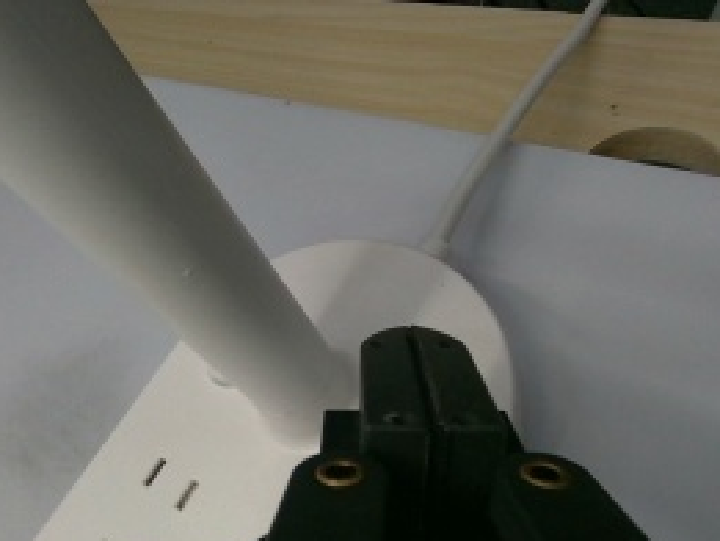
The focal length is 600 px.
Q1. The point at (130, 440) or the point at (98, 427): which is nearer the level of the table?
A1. point at (98, 427)

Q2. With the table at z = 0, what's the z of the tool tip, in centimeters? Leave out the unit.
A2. 6.2

